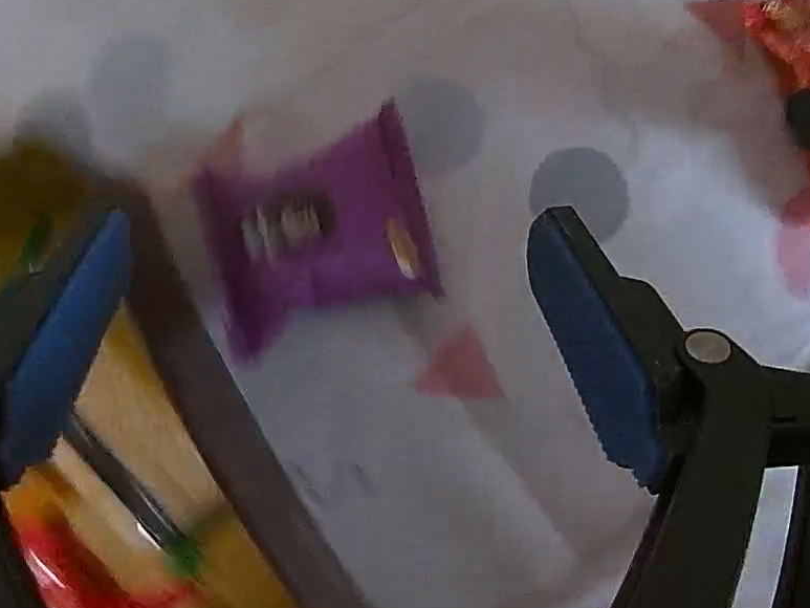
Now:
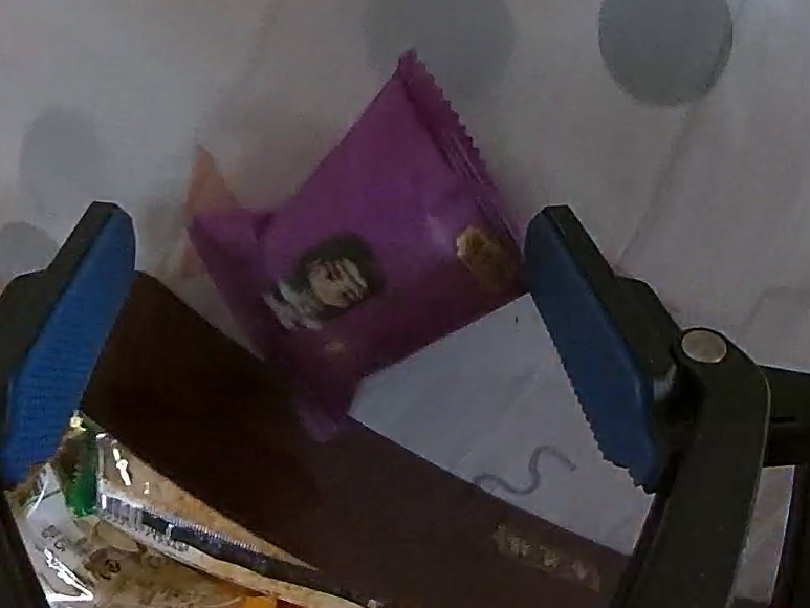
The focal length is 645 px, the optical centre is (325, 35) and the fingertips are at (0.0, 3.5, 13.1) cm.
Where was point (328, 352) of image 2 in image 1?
[273, 281]
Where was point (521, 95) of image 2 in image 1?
[464, 191]
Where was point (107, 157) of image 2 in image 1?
[169, 87]
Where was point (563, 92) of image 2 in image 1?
[492, 203]
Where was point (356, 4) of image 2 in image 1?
[391, 82]
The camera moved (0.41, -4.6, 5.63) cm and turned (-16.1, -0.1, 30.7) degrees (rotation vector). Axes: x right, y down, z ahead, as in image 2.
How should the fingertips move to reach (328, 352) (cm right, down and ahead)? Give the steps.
In image 1: (273, 281)
Lens distortion: large, but it has little effect on this depth
Without the rotation = (273, 281) rotated by (16.1, 0.1, -30.7) degrees = (356, 89)
Disparity in y = 89 − 352 = -263 px
Pixels from centre = 89 − 35 = 54 px
Depth = (focal length × move down − pixels from centre × move ahead) / disparity = (645 × (-4.6) − 54 × 5.63) / (-263) = (-2967 − 304.02) / (-263) = -3271.02 / (-263) = 12.4 cm
Right of the camera ≈ 0.1 cm
Down from the camera ≈ 6.7 cm
From the fingertips = (right, down, depth) − fingertips = (0.1, 6.7, 12.4) − (0.0, 3.5, 13.1) = (0.1, 3.2, -0.7) cm
Would the fingertips close on that exact spot? no
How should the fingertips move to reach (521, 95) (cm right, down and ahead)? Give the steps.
In image 1: (464, 191)
Lens distortion: small
Without the rotation = (464, 191) rotated by (16.1, 0.1, -30.7) degrees = (476, -76)
Disparity in y = -76 − 95 = -171 px
Pixels from centre = -76 − 35 = -111 px
Depth = (focal length × move down − pixels from centre × move ahead) / disparity = (645 × (-4.6) − (-111) × 5.63) / (-171) = (-2967 − (-624.93)) / (-171) = -2342.07 / (-171) = 13.7 cm
Right of the camera = (x − centre x) × depth / focal length = (521 − 325) × 13.7 / 645 = 4.2 cm
Down from the camera = (y − centre y) × depth / focal length = (95 − 35) × 13.7 / 645 = 1.3 cm
From the fingertips = (right, down, depth) − fingertips = (4.2, 1.3, 13.7) − (0.0, 3.5, 13.1) = (4.2, -2.2, 0.6) cm
Would the fingertips close on that exact spot? no
